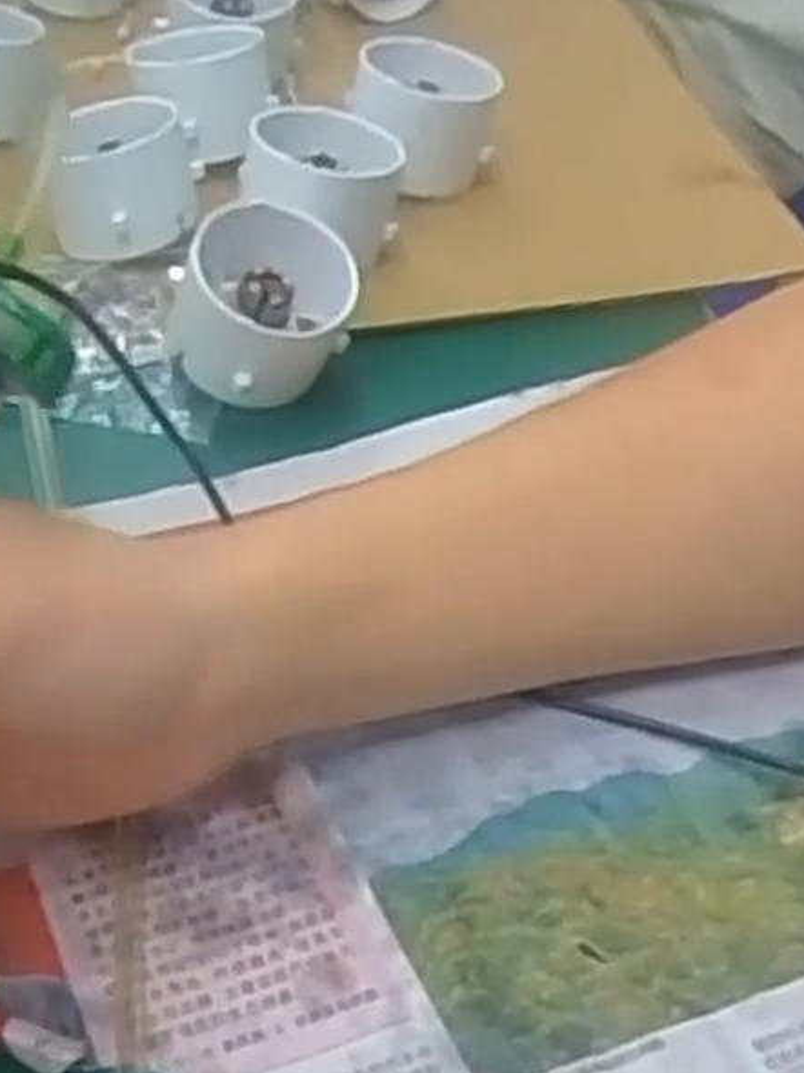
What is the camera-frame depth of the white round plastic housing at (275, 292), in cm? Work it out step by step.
Edges: (261, 200), (261, 410)
True span parallel to the image plane ≈ 6.3 cm
Apparent span = 410 - 200 = 210 px
Focal length ≈ 1460 px
Depth = focal length · true span / apparent span = 1460 · 6.3 / 210 = 43.8 cm
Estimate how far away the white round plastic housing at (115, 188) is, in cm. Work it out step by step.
Edges: (125, 95), (124, 260)
True span parallel to the image plane ≈ 5.6 cm
Apparent span = √((125 - 124)² + (260 - 95)²) = 165 px
Depth = focal length · true span / apparent span = 1460 · 5.6 / 165 = 49.6 cm
